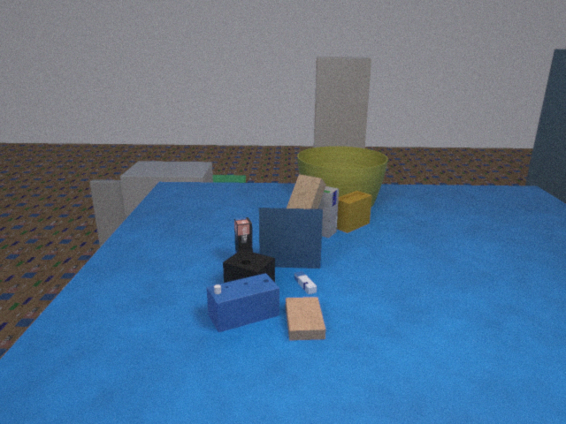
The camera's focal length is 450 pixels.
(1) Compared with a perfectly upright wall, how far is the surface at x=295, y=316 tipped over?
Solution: About 90°
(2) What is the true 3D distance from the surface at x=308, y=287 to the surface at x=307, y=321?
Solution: About 9.7 cm
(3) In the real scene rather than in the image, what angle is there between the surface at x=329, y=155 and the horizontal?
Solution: About 83°
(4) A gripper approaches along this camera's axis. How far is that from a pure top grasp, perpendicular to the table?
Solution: About 68°
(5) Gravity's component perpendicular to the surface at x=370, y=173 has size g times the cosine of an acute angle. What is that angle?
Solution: About 84°
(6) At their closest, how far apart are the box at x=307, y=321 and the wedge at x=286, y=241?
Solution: About 11.9 cm
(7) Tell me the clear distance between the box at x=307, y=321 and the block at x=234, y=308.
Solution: About 1.0 cm
